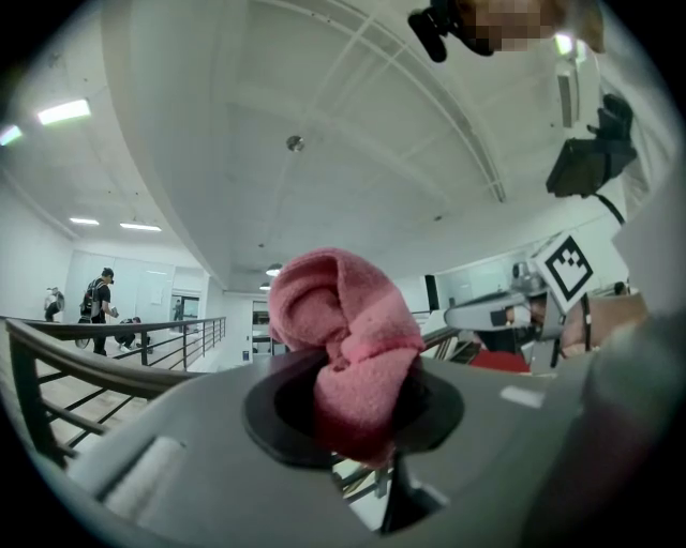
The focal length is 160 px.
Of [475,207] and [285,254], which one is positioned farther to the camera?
[285,254]

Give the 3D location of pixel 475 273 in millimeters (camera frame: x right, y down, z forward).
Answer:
(4813, 264, 4921)

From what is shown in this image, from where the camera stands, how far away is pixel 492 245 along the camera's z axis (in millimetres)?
3188

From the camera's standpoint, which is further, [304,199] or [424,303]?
[424,303]

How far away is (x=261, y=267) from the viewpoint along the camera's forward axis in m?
6.89

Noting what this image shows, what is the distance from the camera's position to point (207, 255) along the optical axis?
98.68 inches

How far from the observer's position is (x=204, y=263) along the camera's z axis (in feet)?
8.59

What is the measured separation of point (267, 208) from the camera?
11.626ft

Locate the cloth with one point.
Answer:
(348, 332)

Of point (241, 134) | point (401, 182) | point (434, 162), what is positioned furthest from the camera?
point (401, 182)

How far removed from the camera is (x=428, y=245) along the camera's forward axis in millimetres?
4709

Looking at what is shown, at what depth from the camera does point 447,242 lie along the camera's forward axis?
13.748ft

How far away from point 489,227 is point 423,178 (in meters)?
2.29

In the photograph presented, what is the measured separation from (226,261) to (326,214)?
369.0 cm

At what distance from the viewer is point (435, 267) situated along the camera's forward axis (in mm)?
4496

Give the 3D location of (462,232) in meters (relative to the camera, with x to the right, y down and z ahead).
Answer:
(3.290, -0.932, 3.820)

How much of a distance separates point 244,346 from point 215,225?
5.70m

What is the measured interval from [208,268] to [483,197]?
677.9 centimetres
